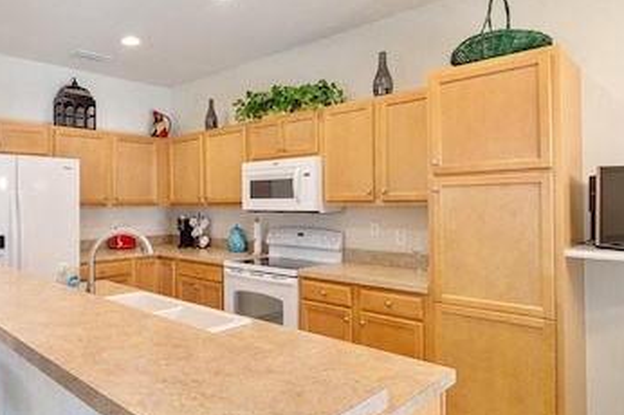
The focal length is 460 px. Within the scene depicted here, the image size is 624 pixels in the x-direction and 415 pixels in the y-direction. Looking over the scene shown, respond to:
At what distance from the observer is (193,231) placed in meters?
4.87

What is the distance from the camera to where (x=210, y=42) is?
3825mm

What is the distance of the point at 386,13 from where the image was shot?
11.6ft

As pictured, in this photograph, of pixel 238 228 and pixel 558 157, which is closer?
pixel 558 157

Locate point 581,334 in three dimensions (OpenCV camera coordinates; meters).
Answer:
(1.40, 0.69, 2.92)

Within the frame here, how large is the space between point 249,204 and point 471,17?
81.2 inches

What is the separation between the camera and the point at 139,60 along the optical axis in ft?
13.6

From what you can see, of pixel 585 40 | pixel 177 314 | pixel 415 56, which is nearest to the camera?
pixel 177 314

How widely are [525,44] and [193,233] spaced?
11.2ft

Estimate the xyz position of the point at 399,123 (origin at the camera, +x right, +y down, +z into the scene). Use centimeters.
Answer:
(53, -56, 327)

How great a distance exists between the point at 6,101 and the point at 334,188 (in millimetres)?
3040

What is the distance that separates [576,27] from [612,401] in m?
2.06

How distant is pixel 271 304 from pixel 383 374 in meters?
2.39

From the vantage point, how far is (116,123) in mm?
4660

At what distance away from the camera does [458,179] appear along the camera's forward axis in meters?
2.76

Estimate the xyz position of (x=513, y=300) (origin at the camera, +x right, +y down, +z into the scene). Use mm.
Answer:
(957, 464, 2618)

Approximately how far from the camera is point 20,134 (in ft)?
11.8

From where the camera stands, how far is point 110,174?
4304 mm

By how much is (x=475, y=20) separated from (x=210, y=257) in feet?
8.82

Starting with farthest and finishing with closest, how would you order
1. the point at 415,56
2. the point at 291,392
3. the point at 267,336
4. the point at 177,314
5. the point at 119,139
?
the point at 119,139, the point at 415,56, the point at 177,314, the point at 267,336, the point at 291,392

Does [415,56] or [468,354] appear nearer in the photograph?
[468,354]

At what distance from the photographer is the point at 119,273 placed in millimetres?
4032

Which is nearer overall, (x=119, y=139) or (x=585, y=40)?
(x=585, y=40)
